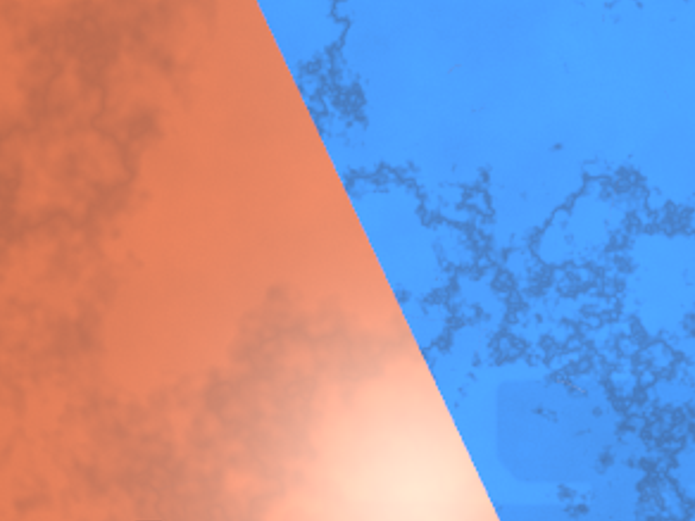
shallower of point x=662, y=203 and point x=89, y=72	point x=662, y=203
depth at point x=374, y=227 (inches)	9
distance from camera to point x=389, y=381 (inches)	10
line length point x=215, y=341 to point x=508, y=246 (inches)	4
